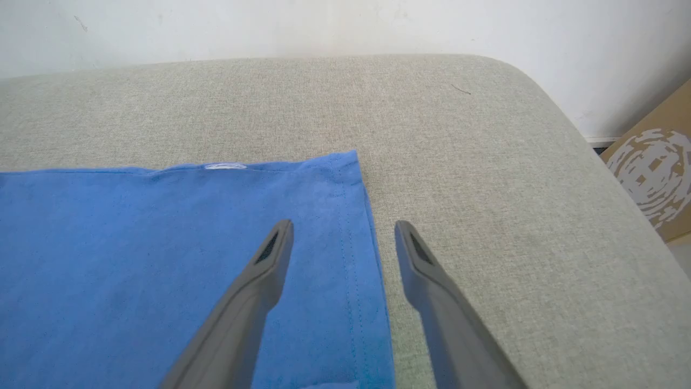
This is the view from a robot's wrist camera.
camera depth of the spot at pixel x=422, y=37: 16.0 in
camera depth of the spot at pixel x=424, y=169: 7.7 in
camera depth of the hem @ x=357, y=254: 6.1 in
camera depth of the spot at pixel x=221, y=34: 14.6 in
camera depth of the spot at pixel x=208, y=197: 6.6 in
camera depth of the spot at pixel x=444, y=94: 10.3 in
